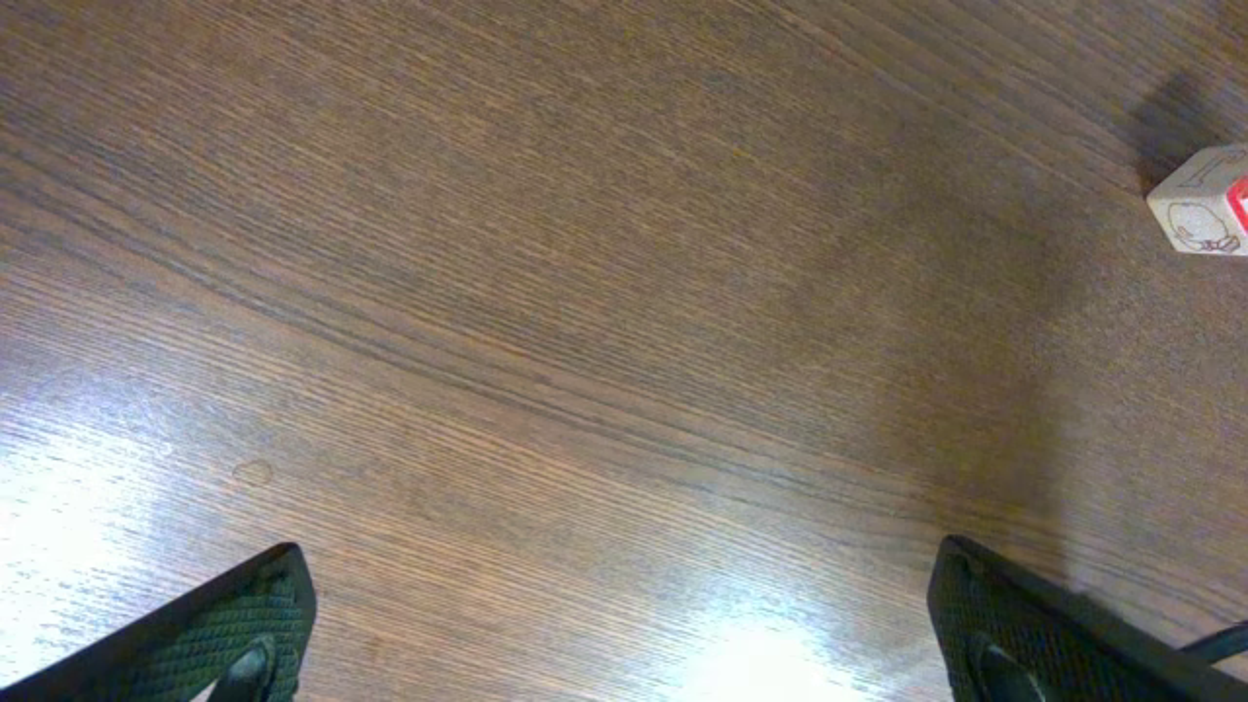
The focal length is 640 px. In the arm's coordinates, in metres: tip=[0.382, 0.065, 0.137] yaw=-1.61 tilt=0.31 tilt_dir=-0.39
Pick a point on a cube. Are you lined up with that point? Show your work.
Cube: at (1198, 201)
Going straight down, the gripper lands at: (581, 375)
Gap right in the picture ≈ 0.227 m
Gap up in the picture ≈ 0.068 m
Picture right, in the arm's axes = (cos(yaw), sin(yaw)) = (cos(-1.61), sin(-1.61)) = (-0.039, -0.999)
Picture up, in the arm's axes = (-sin(yaw), cos(yaw)) = (0.999, -0.039)
Move = gap right · picture right + gap up · picture up = 0.227 · (-0.039, -0.999) + 0.068 · (0.999, -0.039) = (0.059, -0.229) m
Target = tip + move = (0.382, 0.065) + (0.059, -0.229) = (0.441, -0.164) m
Distance to move = √(0.059² + (-0.229)²) = 0.236 m
Lined up (within 0.02 m)? 0.236 ≥ 0.02, so no
